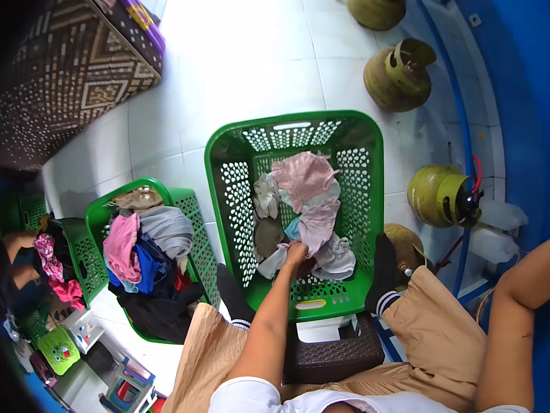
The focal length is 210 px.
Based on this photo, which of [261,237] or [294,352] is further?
[261,237]

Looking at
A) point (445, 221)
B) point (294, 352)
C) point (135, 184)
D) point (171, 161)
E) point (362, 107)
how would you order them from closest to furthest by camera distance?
1. point (294, 352)
2. point (135, 184)
3. point (445, 221)
4. point (362, 107)
5. point (171, 161)

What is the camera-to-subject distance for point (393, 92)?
538 millimetres

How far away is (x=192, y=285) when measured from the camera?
560 millimetres

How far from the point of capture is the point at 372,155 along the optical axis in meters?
0.496

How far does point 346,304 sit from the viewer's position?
1.798ft

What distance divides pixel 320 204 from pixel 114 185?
1.021 metres

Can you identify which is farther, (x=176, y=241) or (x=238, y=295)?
(x=238, y=295)

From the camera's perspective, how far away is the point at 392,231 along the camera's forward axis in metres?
0.647

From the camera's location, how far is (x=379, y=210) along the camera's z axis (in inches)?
19.80

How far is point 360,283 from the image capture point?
1.978 feet

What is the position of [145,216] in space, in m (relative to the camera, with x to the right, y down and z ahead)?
(-0.367, 0.027, 0.519)

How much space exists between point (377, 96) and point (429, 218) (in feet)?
1.556

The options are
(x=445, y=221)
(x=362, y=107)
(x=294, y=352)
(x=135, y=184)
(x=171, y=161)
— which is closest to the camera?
(x=294, y=352)

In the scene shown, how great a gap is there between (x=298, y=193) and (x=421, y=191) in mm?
451

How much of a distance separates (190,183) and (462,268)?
1233 millimetres

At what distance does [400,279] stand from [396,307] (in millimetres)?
232

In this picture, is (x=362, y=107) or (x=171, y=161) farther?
(x=171, y=161)

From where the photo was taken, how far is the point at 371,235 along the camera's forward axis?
0.540 meters

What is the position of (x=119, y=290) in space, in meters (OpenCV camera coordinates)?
(-0.557, 0.284, 0.554)

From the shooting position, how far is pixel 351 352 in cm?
41.8

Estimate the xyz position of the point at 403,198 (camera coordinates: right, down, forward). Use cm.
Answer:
(53.1, -3.5, 76.9)

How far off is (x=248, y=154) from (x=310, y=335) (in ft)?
2.737
